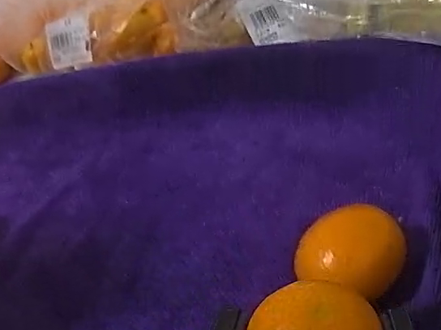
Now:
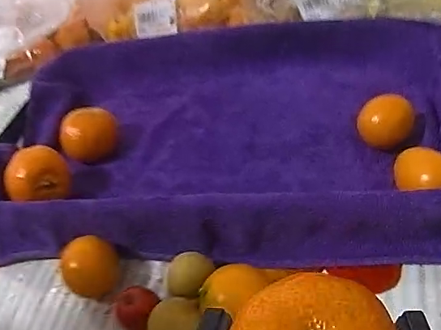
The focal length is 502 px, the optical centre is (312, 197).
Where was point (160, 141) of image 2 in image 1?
[23, 250]
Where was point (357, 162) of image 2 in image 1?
out of view
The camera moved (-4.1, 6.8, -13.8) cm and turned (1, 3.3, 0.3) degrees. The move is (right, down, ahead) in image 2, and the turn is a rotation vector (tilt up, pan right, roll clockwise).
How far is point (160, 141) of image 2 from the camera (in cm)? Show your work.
Match in image 1: (23, 250)
Lens distortion: too large to triangulate
Estimated depth ~ 33.4 cm
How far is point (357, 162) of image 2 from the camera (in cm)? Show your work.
Match in image 1: out of view, so can't triangulate
Estimated depth ~ 29.5 cm
